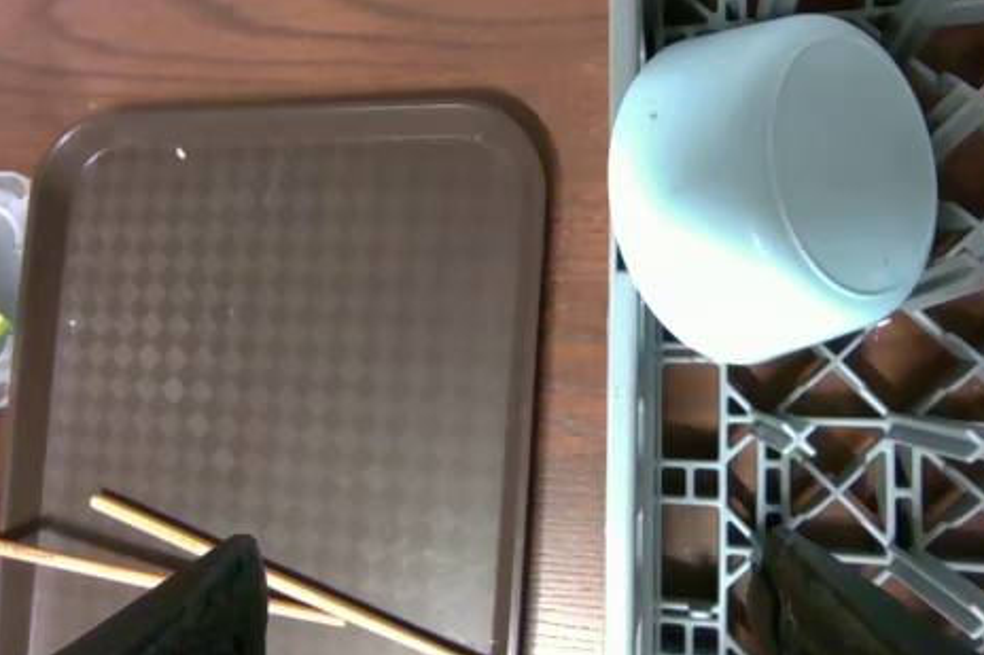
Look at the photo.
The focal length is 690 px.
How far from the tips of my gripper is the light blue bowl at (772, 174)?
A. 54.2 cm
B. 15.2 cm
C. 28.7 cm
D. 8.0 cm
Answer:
B
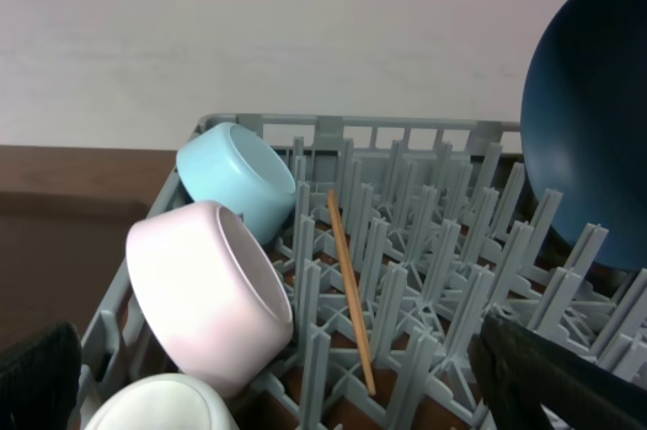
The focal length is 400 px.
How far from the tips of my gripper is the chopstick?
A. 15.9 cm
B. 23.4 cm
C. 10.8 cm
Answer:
B
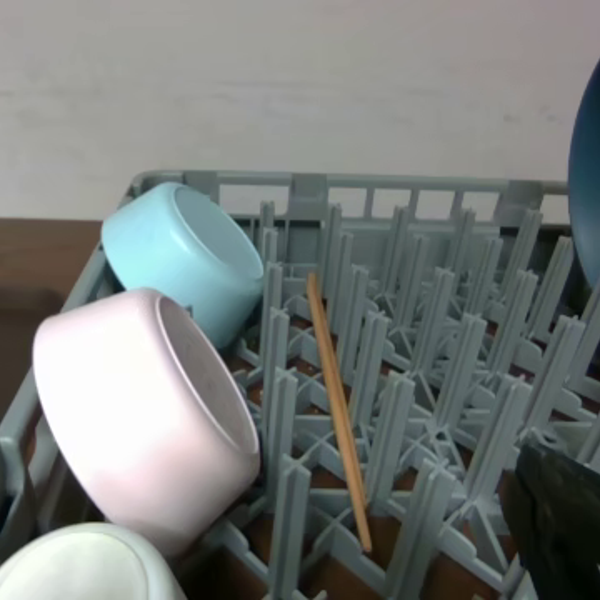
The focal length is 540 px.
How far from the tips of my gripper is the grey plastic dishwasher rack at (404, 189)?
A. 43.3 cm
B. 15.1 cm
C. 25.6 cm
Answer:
A
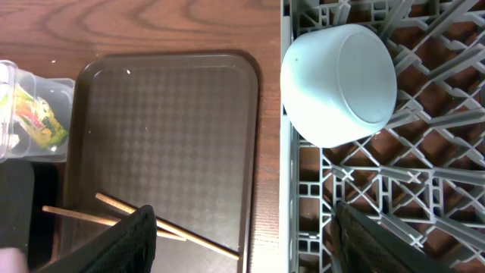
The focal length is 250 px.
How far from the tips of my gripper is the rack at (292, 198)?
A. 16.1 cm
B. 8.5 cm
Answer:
A
